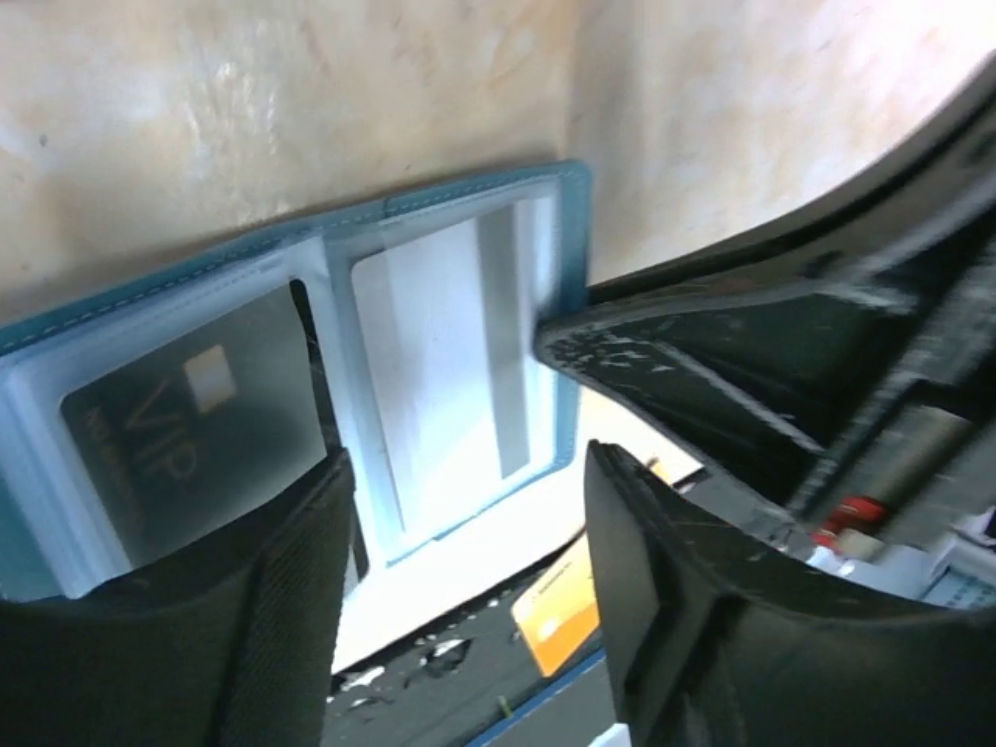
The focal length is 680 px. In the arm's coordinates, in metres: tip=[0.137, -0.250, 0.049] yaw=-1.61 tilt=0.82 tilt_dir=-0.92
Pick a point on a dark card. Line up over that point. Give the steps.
Dark card: pixel (195, 427)
Where the gripper would land: (399, 412)
Offset right in the image ≈ -0.052 m
Offset up in the image ≈ 0.015 m (measured in the arm's xy plane; from this camera angle, the point appears below the landing spot)
Image right, in the arm's axes = (cos(yaw), sin(yaw)) = (cos(-1.61), sin(-1.61)) = (-0.039, -0.999)
Image up, in the arm's axes = (-sin(yaw), cos(yaw)) = (0.999, -0.039)
Move = offset right · image right + offset up · image up = -0.052 · (-0.039, -0.999) + 0.015 · (0.999, -0.039) = (0.017, 0.051) m
Target = tip + move = (0.137, -0.250) + (0.017, 0.051) = (0.154, -0.199) m
Distance to move = √(0.017² + 0.051²) = 0.054 m
Lined up already (within 0.02 m)? 0.054 ≥ 0.02, so no
